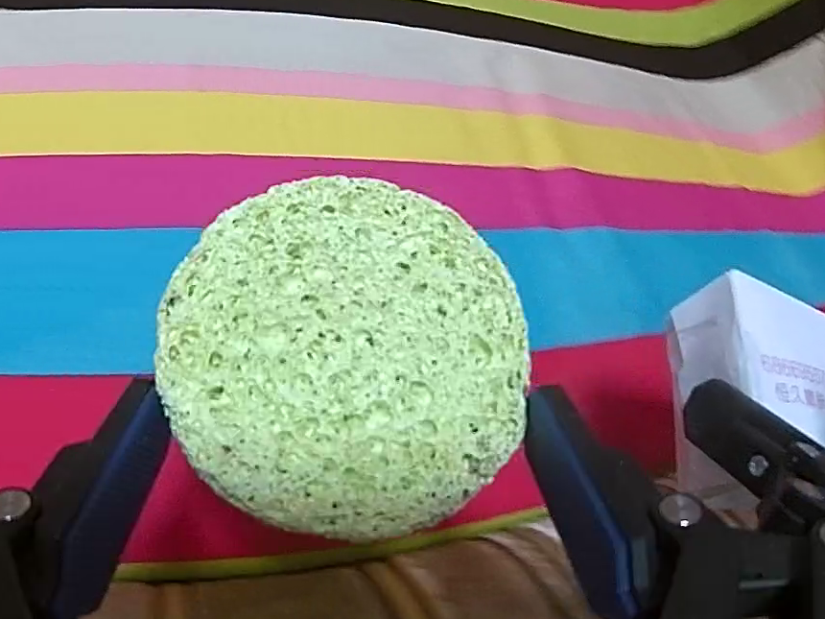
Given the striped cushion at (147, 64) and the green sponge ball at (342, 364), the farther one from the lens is the striped cushion.
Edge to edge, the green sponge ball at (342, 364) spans 7 cm.
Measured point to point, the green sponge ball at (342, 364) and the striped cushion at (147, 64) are 24 cm apart.
